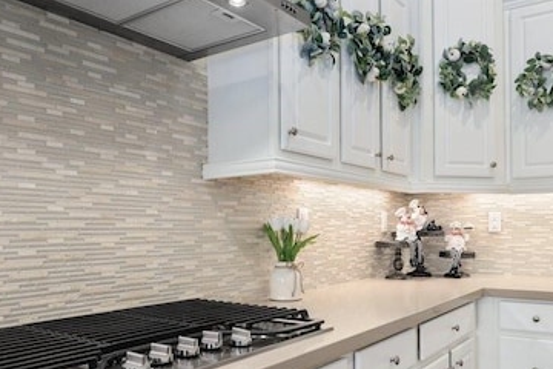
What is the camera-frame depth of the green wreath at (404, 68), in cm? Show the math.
Opposite edges: (405, 35), (405, 110)
Actual size across the line of sight ≈ 36.6 cm
Apparent size = 110 − 35 = 75 px
Focal length ≈ 510 px
Depth = focal length × actual size ÷ apparent size = 510 × 36.6 ÷ 75 = 248.9 cm
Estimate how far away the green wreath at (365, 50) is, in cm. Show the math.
Opposite edges: (359, 11), (364, 82)
Actual size across the line of sight ≈ 30.7 cm
Apparent size = √((364 − 359)² + (82 − 11)²) = 71 px
Depth = focal length × actual size ÷ apparent size = 510 × 30.7 ÷ 71 = 220.5 cm
